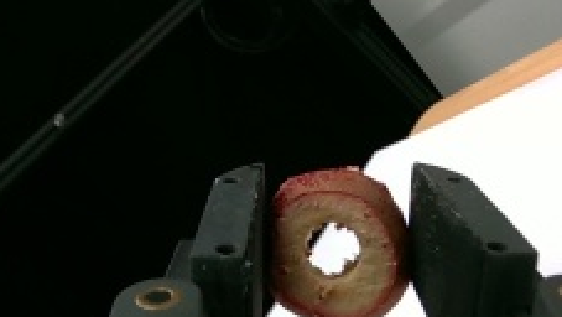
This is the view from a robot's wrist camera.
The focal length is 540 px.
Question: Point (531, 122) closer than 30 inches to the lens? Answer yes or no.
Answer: yes

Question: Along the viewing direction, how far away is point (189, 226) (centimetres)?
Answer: It's roughly 126.9 centimetres from the lens.

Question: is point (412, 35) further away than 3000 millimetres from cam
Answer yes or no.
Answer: no

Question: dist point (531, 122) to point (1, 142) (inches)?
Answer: I'd say 41.3 inches.

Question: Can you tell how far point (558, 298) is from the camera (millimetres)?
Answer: Approximately 66 millimetres.

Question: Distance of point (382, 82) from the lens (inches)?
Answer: 57.9 inches or so.

